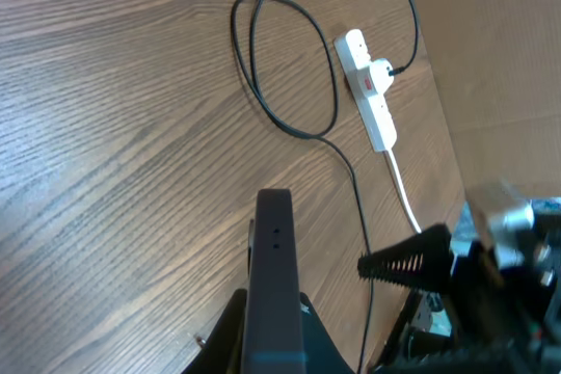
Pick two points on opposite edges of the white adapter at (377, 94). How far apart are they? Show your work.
Real size ≈ 20.2 cm
Endpoints: (353, 30), (395, 141)
Size in pixels = √((395 - 353)² + (141 - 30)²) = 119 px
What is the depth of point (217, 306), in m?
0.348
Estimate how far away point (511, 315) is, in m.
0.205
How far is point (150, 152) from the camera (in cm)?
30.9
